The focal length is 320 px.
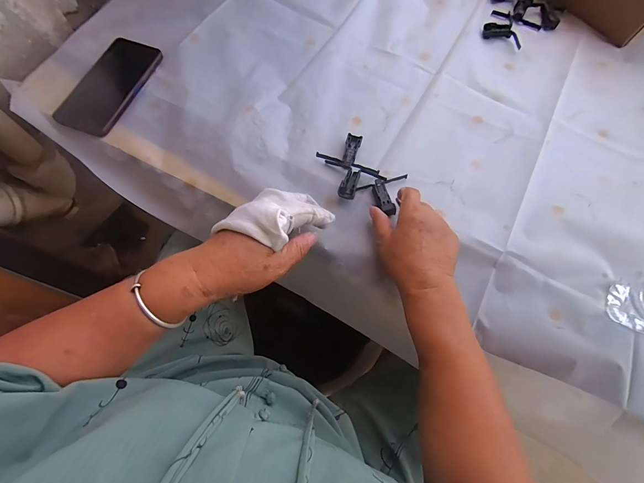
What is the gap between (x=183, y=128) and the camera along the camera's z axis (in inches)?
16.50

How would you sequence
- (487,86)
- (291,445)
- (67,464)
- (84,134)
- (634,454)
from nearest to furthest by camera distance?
(67,464)
(291,445)
(634,454)
(84,134)
(487,86)

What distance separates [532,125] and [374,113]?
226 mm

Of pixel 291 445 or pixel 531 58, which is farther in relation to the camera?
pixel 531 58

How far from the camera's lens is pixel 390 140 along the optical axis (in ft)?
1.446

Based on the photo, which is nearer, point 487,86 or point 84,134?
point 84,134

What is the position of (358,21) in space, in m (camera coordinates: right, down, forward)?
(0.059, -0.360, 0.517)

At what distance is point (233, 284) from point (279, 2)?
0.509 meters

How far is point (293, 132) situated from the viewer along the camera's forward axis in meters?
0.441

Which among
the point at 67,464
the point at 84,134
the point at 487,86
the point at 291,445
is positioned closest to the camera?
the point at 67,464

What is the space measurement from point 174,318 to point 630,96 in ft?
2.237

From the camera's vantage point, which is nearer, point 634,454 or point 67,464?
point 67,464

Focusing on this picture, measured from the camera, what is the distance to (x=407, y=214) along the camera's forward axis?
32.7 cm

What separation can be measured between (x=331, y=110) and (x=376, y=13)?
218 millimetres

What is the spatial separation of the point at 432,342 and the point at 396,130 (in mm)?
295

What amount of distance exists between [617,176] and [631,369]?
0.250 meters

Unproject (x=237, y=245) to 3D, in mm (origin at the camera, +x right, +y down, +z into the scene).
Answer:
(-73, 4, 272)

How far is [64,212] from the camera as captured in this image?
2.135 feet

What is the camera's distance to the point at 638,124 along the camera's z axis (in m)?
0.457

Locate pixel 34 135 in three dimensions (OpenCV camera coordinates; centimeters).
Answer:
(-50.3, -18.6, 55.3)

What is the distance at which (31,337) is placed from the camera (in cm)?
24.1

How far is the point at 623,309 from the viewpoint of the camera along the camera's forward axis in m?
0.357

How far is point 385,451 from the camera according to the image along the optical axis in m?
0.394
